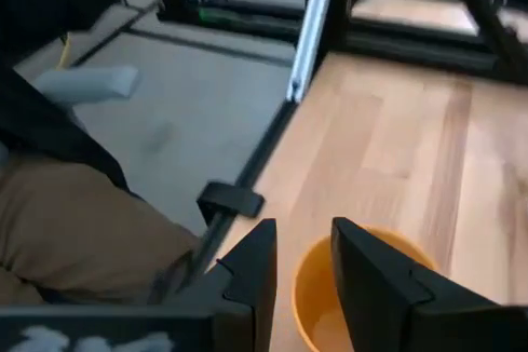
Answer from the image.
The separation between the fingertips and the orange cup at [328, 344] measures 7.0 inches.
